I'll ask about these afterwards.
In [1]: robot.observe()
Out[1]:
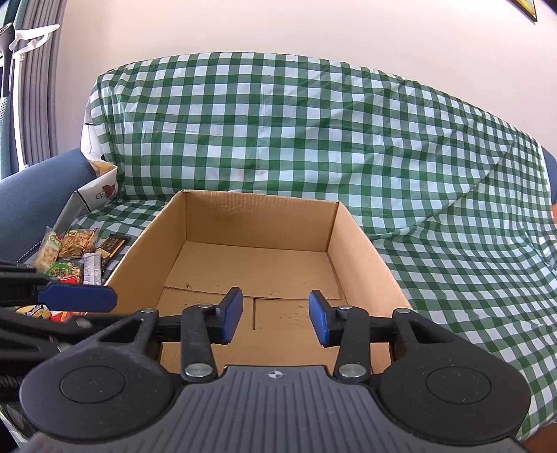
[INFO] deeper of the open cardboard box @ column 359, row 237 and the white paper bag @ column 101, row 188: white paper bag
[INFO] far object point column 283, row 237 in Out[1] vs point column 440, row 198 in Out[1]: point column 440, row 198 in Out[1]
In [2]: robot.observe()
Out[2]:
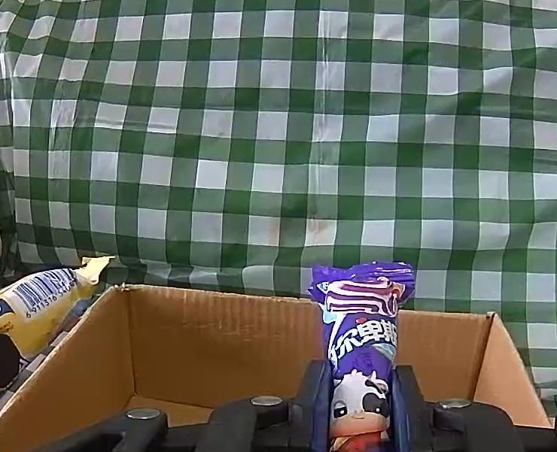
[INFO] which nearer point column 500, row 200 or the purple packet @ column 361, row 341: purple packet @ column 361, row 341
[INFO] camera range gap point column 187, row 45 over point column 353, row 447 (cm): 51.1
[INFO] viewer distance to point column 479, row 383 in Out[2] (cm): 37.5
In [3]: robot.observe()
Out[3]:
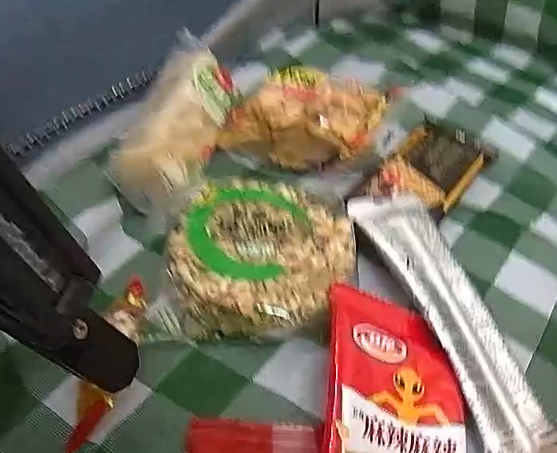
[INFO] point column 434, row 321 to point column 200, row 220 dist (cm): 10.8
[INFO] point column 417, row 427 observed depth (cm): 19.9
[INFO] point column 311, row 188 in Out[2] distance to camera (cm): 60.3
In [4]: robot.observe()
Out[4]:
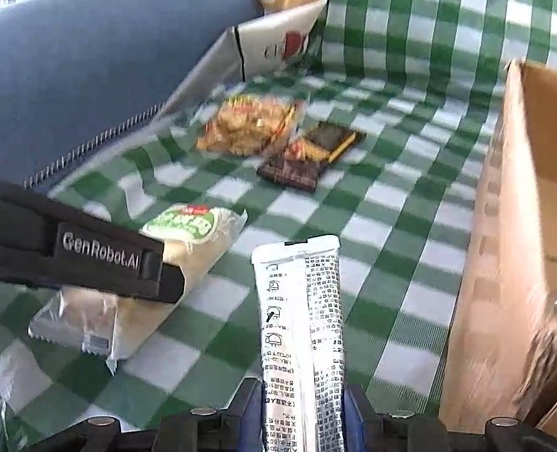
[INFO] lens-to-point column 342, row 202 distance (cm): 38.4
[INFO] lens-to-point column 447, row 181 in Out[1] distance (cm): 63.6
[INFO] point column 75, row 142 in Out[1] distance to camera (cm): 79.6
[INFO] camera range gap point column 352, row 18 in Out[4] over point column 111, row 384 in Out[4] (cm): 35.8
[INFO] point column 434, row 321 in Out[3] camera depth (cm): 23.6
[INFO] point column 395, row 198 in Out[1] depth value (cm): 64.5
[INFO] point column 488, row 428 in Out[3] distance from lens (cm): 20.7
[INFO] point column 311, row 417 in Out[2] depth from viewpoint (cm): 10.2
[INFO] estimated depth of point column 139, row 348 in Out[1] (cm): 6.2
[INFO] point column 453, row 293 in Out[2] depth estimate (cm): 57.9
